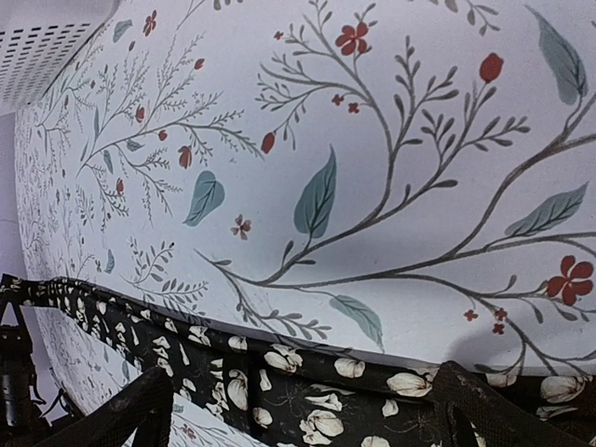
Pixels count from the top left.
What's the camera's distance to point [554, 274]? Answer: Point [554, 274] sits about 2.9 inches away.
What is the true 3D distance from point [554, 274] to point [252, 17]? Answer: About 5.8 inches apart.
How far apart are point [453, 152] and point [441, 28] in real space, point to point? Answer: My estimate is 1.6 inches.
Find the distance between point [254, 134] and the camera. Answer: Depth: 4.9 inches.
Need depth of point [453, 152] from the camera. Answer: 3.4 inches or so.
